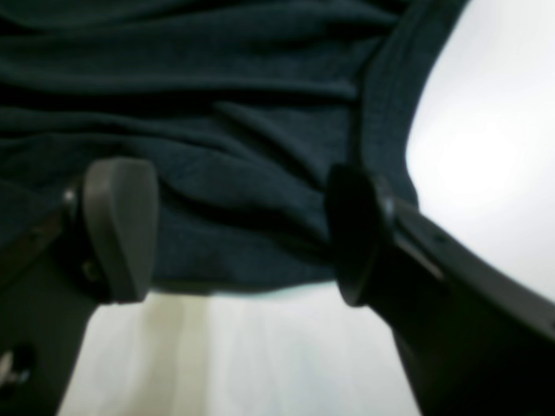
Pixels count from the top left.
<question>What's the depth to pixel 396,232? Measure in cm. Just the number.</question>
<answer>7.9</answer>
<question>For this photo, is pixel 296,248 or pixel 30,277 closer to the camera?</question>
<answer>pixel 30,277</answer>
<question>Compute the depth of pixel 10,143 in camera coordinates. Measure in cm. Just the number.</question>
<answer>16.1</answer>
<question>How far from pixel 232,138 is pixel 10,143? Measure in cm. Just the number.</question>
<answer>11.5</answer>
